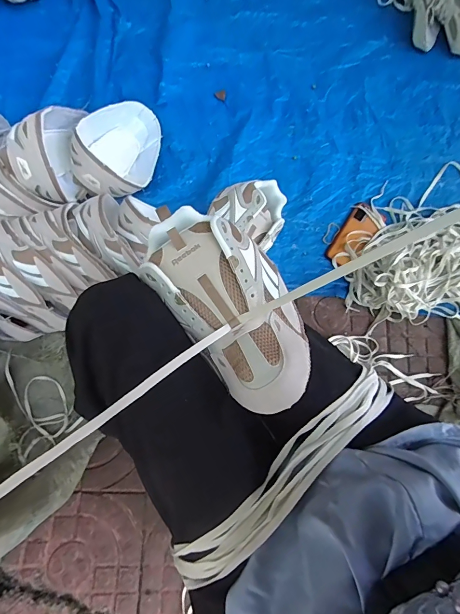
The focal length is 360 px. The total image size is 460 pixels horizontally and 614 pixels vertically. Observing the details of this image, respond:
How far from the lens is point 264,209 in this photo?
742mm

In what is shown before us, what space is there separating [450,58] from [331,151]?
0.396m

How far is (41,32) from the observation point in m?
0.871

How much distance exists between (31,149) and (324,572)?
749 mm

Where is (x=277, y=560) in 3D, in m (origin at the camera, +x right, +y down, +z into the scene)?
(0.045, 0.241, 0.345)

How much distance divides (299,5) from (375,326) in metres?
0.860

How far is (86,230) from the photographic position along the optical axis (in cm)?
66.8

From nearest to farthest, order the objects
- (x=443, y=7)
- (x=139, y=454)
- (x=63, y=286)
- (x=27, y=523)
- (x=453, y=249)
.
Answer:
(x=139, y=454) < (x=27, y=523) < (x=63, y=286) < (x=453, y=249) < (x=443, y=7)

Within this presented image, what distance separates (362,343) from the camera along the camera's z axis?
0.779 m

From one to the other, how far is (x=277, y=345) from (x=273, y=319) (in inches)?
1.16

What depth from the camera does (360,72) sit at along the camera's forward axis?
89.6 centimetres

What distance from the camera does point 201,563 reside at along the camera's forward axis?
1.159 ft

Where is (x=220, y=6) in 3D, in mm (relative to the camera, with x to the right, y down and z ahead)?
(-24, -774, 928)

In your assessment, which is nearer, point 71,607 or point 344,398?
point 344,398

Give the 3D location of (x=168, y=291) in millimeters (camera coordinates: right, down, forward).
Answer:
(-65, -16, 377)

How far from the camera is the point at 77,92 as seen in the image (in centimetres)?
84.9

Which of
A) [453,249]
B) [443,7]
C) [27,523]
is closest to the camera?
[27,523]

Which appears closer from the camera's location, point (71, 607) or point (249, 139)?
point (71, 607)

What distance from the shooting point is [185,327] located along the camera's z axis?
1.272 ft

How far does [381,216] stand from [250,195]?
332 mm

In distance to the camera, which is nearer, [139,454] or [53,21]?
[139,454]

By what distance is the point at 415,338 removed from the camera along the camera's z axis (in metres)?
0.799

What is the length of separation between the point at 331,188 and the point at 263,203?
247 mm
